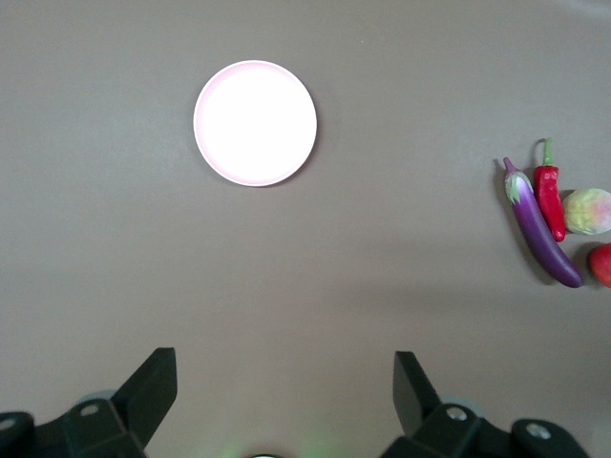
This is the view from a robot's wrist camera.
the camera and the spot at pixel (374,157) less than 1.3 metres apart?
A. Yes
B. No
A
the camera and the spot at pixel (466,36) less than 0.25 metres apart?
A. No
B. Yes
A
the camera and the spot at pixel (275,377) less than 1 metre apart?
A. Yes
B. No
A
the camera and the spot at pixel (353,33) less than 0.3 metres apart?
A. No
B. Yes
A
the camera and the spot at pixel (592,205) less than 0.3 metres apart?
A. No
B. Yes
A
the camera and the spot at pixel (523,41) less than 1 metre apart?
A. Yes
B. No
A
